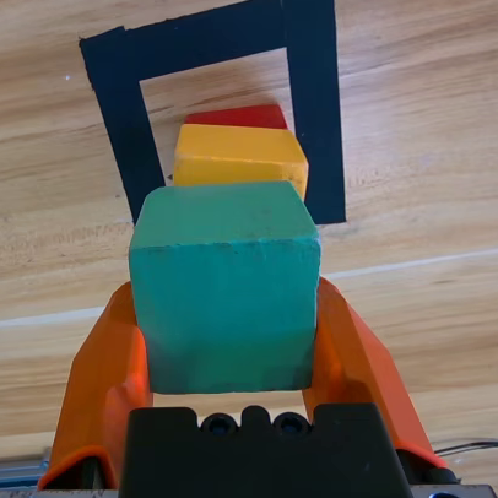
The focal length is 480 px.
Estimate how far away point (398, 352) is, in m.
0.270
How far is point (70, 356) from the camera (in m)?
0.285
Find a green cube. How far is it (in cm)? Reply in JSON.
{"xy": [223, 282], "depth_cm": 10.3}
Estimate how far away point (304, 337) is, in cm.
10.9
